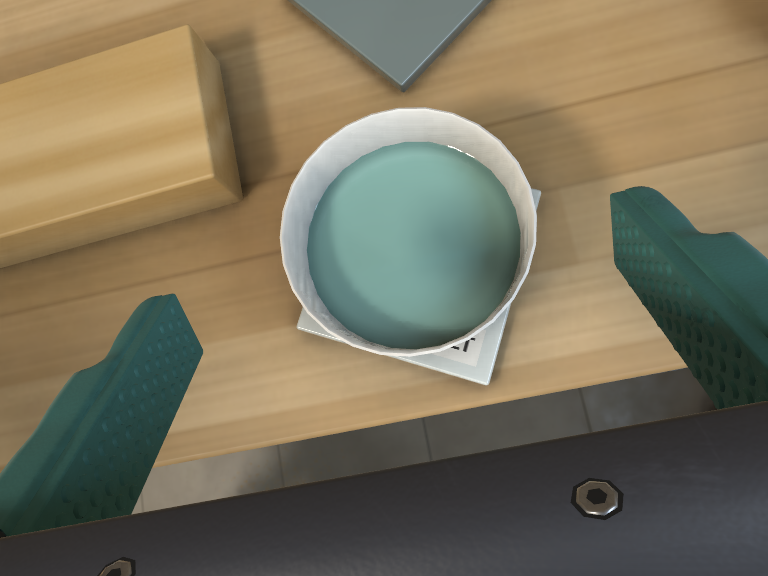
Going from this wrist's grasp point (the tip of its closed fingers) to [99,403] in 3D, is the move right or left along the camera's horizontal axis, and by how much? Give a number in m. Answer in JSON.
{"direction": "left", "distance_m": 0.058}

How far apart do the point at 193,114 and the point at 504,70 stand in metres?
0.164

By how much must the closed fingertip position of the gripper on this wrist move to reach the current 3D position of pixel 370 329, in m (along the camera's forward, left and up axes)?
(0.104, 0.008, -0.021)

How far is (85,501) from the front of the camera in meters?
0.105

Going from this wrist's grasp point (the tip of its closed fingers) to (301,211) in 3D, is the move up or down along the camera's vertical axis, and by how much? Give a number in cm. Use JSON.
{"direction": "up", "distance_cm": 3.1}

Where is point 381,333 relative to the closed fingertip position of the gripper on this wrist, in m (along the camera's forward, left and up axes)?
(0.103, 0.003, -0.022)

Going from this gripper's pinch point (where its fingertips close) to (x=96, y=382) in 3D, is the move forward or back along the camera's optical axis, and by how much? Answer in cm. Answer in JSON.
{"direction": "back", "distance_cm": 3.0}

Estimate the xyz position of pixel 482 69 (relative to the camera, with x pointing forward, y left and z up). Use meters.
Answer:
(0.320, -0.053, 0.118)

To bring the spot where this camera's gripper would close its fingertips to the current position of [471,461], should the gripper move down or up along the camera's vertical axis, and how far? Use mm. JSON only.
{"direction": "down", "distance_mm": 21}

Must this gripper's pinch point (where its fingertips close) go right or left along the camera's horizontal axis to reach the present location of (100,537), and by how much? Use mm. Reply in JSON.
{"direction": "left", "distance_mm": 35}

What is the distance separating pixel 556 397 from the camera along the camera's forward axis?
1.138 metres

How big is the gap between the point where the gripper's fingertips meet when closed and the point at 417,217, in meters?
0.114

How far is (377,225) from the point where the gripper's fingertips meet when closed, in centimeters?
11.5

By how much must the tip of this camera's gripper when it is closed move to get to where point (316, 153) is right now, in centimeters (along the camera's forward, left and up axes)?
(9.8, 3.0, 5.4)

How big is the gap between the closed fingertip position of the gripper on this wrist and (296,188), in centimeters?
11.2

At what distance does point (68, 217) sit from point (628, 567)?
31.5 centimetres

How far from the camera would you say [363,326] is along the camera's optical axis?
0.257m

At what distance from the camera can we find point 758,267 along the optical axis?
0.332 feet

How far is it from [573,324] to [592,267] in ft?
0.098

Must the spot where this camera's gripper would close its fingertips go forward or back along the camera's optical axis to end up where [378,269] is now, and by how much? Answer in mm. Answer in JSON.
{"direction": "forward", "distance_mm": 108}
